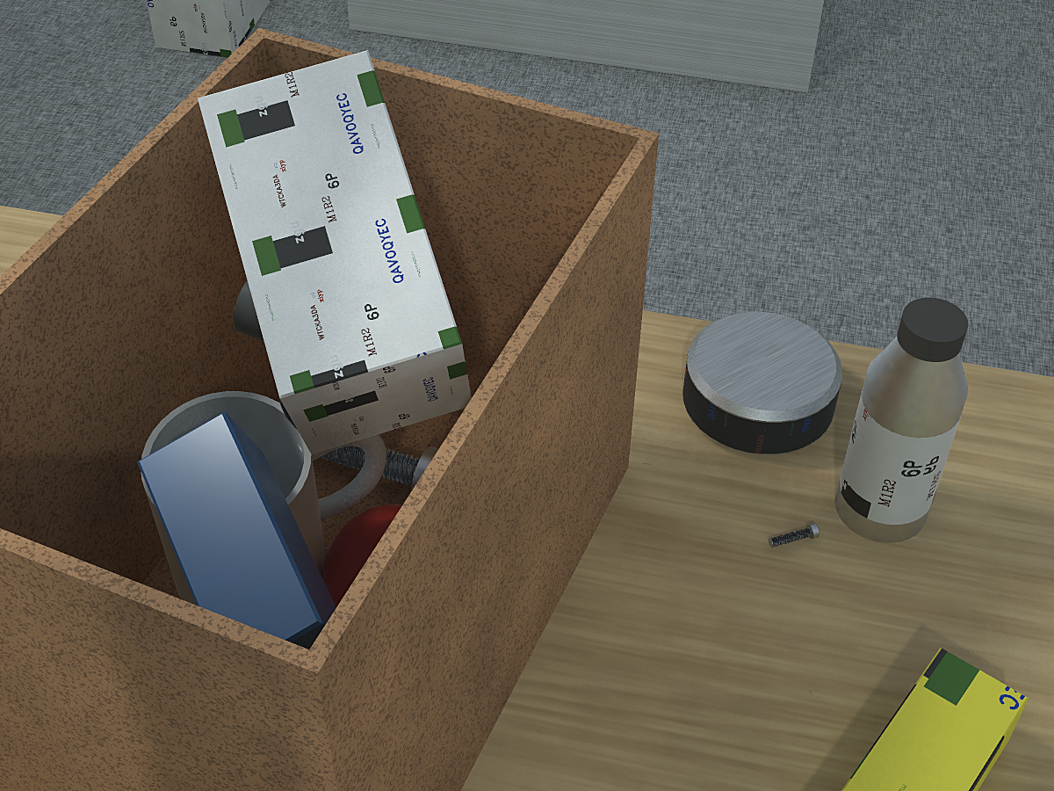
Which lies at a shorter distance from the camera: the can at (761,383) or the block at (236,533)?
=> block
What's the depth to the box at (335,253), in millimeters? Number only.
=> 544
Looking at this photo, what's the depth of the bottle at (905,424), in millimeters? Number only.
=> 695
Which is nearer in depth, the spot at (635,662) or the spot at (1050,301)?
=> spot at (635,662)
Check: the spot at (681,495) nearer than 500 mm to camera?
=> nope
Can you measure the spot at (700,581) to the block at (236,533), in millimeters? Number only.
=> 277
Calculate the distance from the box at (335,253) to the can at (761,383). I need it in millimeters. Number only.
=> 317
